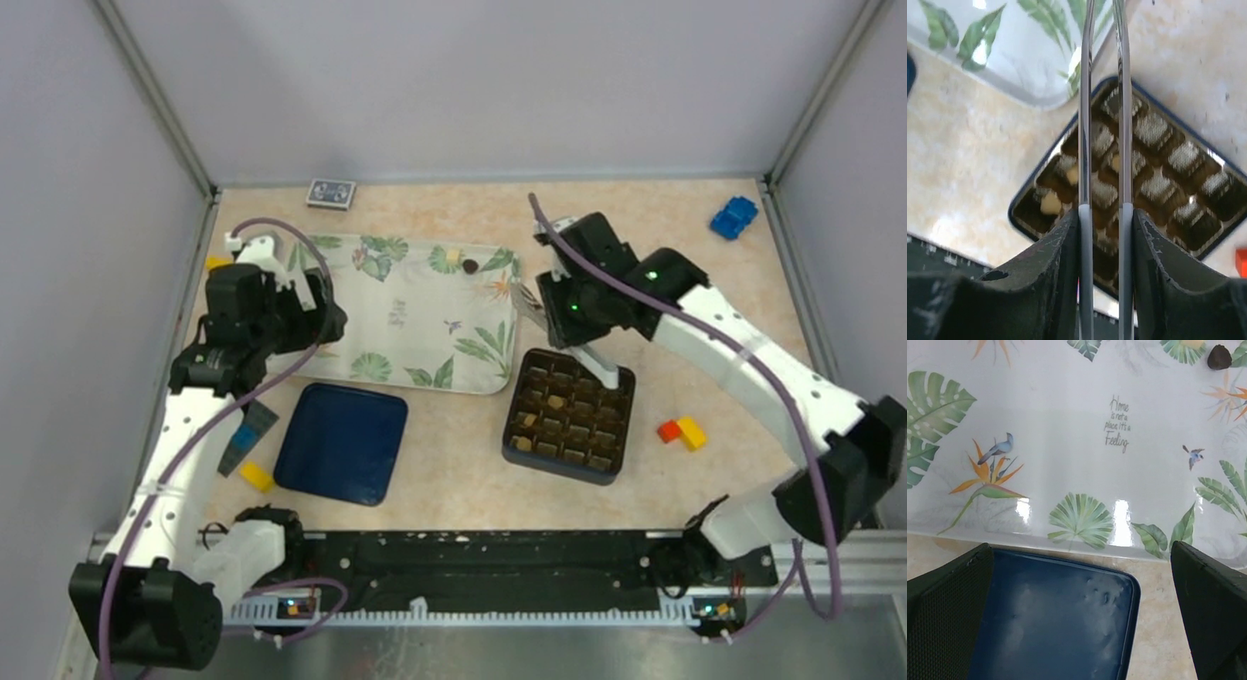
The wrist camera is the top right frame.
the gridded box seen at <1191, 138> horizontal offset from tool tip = 7 centimeters right.
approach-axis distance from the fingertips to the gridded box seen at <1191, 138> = 12 centimeters.
